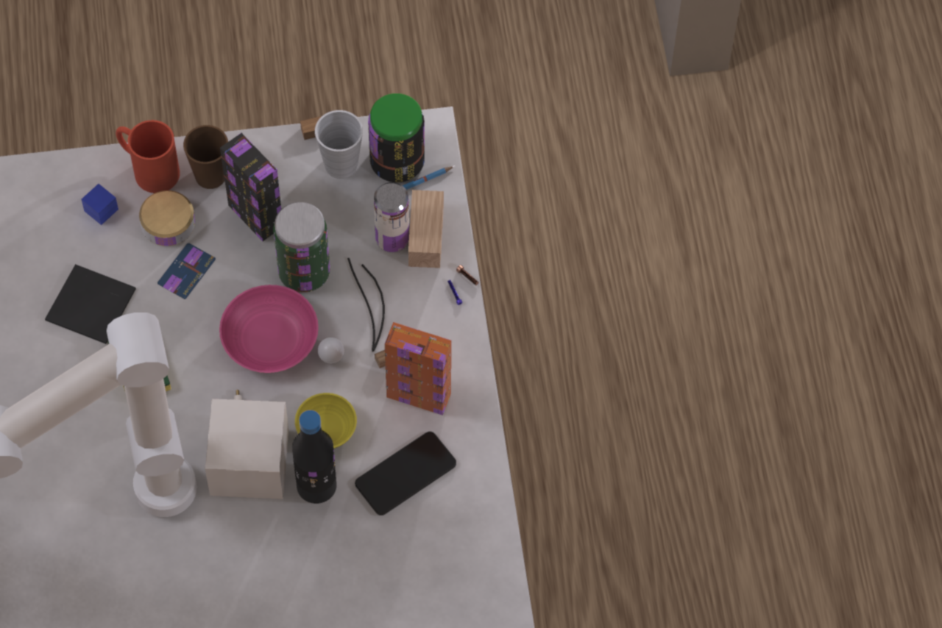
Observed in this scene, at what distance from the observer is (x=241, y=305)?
13.047 feet

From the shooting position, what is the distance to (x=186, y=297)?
400.5cm

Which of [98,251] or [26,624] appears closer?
[26,624]

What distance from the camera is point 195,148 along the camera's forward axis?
406.7cm

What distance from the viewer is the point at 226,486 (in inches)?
150.37

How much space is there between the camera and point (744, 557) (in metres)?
4.827

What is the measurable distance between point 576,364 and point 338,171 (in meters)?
1.064

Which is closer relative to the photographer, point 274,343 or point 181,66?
point 274,343

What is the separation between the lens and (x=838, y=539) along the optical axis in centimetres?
484.6

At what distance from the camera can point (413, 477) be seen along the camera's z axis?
12.671 ft

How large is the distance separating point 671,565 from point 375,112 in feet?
4.079

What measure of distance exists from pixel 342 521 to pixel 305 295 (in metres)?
0.382

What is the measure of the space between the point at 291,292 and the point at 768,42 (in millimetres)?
1723

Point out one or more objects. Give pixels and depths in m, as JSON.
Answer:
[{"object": "card", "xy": [186, 270], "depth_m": 4.026}, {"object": "box", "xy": [418, 368], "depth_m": 3.804}]

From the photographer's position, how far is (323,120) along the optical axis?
4.042m

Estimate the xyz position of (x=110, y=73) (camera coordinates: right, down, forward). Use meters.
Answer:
(-0.737, -0.491, 5.299)

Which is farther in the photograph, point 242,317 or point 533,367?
point 533,367

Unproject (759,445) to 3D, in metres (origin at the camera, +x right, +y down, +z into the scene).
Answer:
(0.550, 0.250, 4.933)
